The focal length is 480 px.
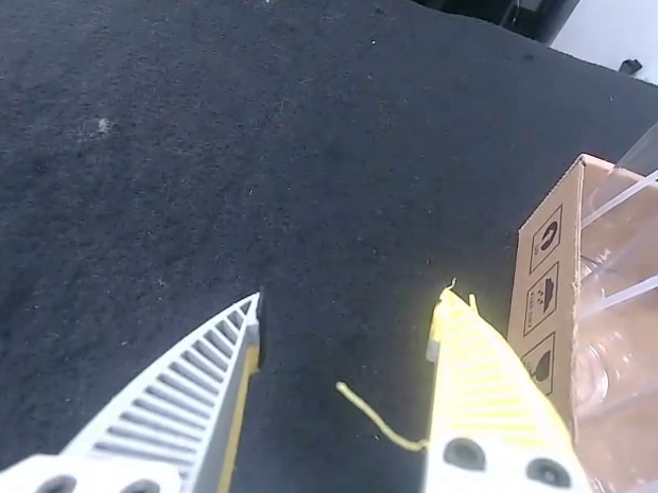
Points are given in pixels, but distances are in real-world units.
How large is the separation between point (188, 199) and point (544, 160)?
7.73 inches

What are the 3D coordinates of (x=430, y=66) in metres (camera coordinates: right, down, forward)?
(0.063, -0.111, 0.298)

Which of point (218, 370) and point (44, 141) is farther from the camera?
point (44, 141)

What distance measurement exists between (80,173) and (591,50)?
5.058ft

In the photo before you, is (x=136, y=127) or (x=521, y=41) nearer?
(x=136, y=127)

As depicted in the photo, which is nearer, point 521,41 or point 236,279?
point 236,279

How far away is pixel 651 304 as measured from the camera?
23.2 cm

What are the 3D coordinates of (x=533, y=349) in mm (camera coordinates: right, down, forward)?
(72, 36, 172)

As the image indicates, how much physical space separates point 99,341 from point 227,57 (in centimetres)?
16.8

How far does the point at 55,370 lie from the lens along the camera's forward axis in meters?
0.162

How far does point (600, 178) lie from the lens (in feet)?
0.630

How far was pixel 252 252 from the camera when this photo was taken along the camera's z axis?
0.203 metres

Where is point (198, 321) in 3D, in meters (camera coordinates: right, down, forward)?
(-0.049, 0.029, 0.182)

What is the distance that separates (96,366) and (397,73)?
0.736 feet

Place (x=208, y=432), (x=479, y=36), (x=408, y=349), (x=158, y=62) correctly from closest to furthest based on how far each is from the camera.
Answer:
(x=208, y=432)
(x=408, y=349)
(x=158, y=62)
(x=479, y=36)

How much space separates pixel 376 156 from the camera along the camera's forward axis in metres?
0.248

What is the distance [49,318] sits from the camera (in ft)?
0.562

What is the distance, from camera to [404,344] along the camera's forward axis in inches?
7.69

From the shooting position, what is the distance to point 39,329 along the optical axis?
0.168 m

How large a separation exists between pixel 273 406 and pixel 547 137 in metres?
0.223

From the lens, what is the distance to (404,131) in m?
0.262

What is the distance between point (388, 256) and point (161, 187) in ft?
0.345

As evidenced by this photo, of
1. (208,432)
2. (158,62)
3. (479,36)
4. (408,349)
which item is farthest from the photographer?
(479,36)
